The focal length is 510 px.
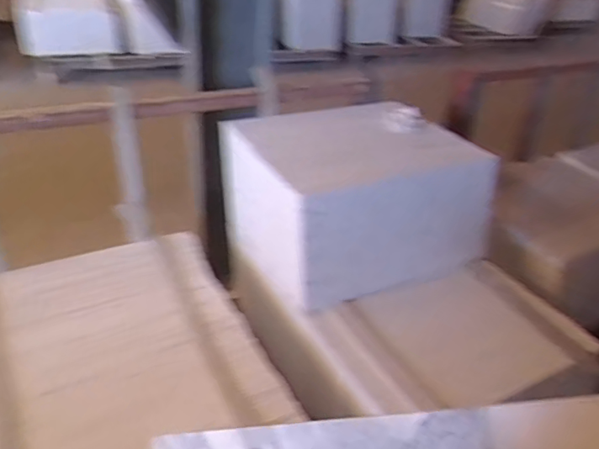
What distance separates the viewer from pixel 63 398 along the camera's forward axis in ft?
3.265

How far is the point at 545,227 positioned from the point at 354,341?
0.992 m

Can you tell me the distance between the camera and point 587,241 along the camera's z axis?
1809 millimetres

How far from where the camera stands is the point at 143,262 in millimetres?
1292

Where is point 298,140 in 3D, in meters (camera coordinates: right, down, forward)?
(-0.003, -0.214, 1.316)

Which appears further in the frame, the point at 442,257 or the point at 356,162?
the point at 442,257

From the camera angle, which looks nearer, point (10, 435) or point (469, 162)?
point (10, 435)

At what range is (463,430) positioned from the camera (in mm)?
487

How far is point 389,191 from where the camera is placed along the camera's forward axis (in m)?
1.298

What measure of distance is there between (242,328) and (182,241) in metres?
0.335

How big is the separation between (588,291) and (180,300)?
1509mm

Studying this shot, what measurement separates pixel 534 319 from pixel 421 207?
15.66 inches

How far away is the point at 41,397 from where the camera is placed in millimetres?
985

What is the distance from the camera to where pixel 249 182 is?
138.0cm

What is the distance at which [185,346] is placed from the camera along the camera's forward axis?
1.131 m

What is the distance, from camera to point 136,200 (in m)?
1.375

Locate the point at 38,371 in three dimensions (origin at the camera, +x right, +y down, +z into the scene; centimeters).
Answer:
(-52.3, 29.4, 102.9)

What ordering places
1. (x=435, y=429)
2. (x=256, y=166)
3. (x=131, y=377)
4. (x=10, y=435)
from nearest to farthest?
(x=435, y=429) < (x=10, y=435) < (x=131, y=377) < (x=256, y=166)

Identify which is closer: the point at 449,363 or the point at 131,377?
the point at 131,377

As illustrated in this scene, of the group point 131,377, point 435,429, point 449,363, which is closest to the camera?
point 435,429

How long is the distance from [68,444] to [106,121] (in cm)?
73.1

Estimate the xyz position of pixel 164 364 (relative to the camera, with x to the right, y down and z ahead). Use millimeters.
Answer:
(-288, 299, 1096)

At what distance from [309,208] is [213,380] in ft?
1.370
